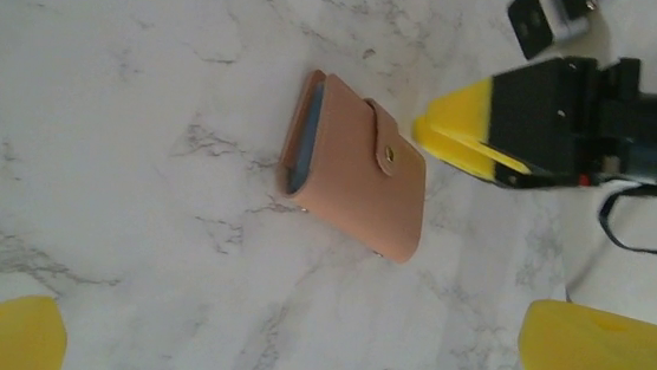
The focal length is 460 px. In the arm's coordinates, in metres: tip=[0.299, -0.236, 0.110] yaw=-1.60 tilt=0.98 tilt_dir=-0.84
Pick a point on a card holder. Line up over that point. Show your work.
Card holder: at (353, 167)
Going straight down, the gripper lands at: (86, 277)
Offset right in the image ≈ 0.125 m
Offset up in the image ≈ 0.049 m
Image right, in the arm's axes = (cos(yaw), sin(yaw)) = (cos(-1.60), sin(-1.60)) = (-0.029, -1.000)
Image up, in the arm's axes = (-sin(yaw), cos(yaw)) = (1.000, -0.029)
Move = offset right × image right + offset up × image up = 0.125 × (-0.029, -1.000) + 0.049 × (1.000, -0.029) = (0.045, -0.126) m
Goal = tip + move = (0.299, -0.236) + (0.045, -0.126) = (0.344, -0.362) m
Length of the move = √(0.045² + (-0.126)²) = 0.134 m
Lined up to begin with (within 0.02 m)? 0.134 ≥ 0.02, so no
